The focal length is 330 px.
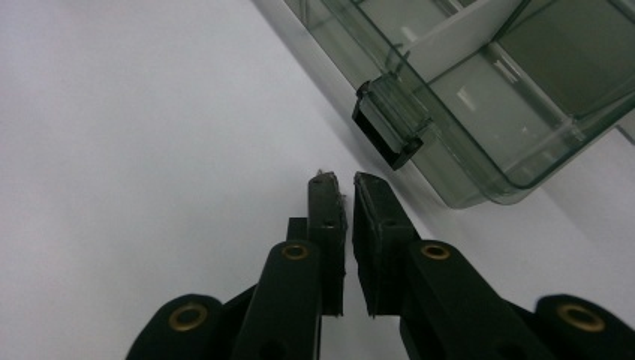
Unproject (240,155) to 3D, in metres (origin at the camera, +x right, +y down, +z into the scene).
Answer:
(-0.029, -0.009, 0.125)

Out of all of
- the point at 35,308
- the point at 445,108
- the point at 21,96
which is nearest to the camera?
the point at 445,108

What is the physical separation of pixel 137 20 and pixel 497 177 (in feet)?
0.504

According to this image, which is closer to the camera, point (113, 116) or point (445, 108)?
point (445, 108)

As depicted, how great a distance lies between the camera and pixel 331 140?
127mm

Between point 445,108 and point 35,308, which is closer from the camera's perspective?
point 445,108

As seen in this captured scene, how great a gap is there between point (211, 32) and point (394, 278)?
12.5 cm

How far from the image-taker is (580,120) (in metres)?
0.125

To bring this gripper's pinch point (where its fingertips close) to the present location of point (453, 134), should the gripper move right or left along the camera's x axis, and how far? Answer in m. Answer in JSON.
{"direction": "right", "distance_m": 0.027}

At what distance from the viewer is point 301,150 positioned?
12.6 cm

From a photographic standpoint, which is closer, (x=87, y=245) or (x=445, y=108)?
(x=445, y=108)

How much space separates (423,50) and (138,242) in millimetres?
116

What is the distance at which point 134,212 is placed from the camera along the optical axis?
12.0cm

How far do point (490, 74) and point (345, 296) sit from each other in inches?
4.19

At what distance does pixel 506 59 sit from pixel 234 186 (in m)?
0.123

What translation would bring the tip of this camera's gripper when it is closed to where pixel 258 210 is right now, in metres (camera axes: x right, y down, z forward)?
(-0.030, 0.005, 0.008)

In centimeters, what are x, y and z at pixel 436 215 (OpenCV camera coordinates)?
(4.4, 1.3, 12.0)

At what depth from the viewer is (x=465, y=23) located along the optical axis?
98 mm

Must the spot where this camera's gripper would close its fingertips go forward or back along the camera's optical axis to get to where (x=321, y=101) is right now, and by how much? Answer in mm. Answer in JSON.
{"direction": "forward", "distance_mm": 19}

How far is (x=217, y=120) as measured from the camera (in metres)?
0.129

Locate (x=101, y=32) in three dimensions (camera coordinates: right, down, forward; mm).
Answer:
(-93, -64, 139)

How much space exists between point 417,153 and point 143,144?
0.338 ft

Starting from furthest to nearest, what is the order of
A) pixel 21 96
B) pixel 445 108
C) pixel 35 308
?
pixel 21 96
pixel 35 308
pixel 445 108

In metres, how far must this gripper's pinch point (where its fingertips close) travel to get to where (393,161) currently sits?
0.022

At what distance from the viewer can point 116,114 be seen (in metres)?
0.130

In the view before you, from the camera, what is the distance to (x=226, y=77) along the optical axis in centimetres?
13.4

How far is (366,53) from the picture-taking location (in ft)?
0.328
